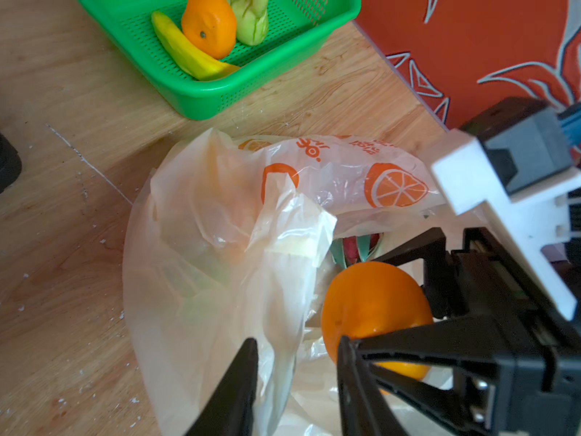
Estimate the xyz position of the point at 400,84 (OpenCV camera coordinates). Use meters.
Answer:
(0.238, -0.271, 0.513)

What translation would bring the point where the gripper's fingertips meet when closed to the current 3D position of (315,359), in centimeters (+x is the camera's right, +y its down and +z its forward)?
(2.7, 10.0, 18.1)

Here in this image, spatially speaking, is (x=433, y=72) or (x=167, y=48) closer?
(x=167, y=48)

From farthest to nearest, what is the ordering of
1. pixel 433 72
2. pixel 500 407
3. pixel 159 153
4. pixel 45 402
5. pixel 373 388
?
1. pixel 433 72
2. pixel 159 153
3. pixel 45 402
4. pixel 500 407
5. pixel 373 388

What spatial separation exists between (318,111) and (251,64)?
17.3cm

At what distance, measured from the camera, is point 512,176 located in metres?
0.098

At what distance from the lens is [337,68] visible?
0.465 metres

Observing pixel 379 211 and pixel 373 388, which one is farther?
pixel 379 211

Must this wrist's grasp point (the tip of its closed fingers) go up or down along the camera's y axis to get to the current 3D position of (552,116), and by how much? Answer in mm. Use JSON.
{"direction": "up", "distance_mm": 83}

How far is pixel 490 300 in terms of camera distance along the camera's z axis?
0.119 meters

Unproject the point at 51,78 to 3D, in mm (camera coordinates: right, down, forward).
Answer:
(-289, -158, 296)

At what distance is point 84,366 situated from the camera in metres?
0.235

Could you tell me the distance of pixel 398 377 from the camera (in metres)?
0.139

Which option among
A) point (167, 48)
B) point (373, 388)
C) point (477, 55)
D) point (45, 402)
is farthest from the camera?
point (477, 55)

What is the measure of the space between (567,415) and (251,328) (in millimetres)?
141

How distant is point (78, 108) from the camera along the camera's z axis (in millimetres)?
296

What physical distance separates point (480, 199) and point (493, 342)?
57mm

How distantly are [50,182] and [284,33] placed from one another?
0.410 metres

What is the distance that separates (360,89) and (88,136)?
1.444ft

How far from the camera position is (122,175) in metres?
0.291

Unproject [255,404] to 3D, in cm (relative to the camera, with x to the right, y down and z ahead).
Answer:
(-1.5, 7.7, 11.1)

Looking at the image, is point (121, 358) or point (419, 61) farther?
point (419, 61)

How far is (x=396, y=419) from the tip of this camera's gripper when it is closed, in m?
0.043

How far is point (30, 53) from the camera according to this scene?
297 mm

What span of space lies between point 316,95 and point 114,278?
386 millimetres

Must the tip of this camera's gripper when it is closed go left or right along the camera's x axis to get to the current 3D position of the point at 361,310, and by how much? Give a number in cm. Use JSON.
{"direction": "right", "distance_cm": 4.2}

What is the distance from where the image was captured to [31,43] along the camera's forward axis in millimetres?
301
